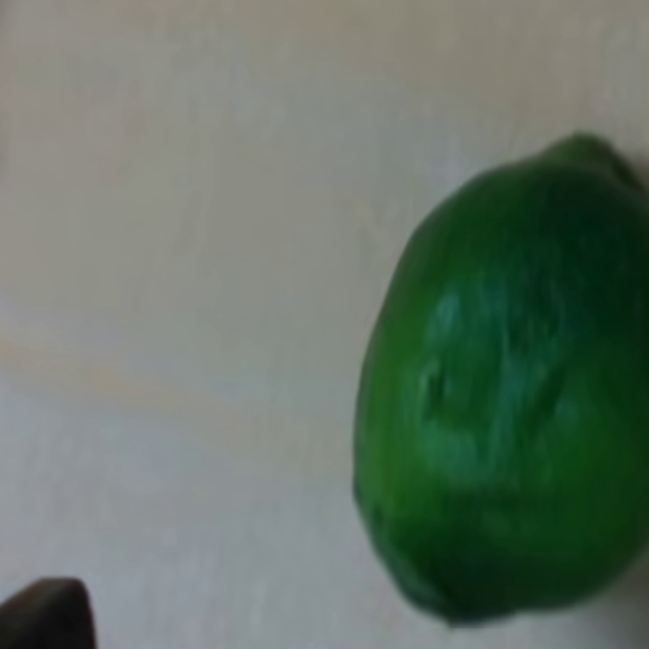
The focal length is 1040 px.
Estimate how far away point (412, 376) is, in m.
0.17
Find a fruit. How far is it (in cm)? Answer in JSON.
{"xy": [532, 381], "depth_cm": 15.9}
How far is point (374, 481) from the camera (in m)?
0.18
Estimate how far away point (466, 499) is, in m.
0.16
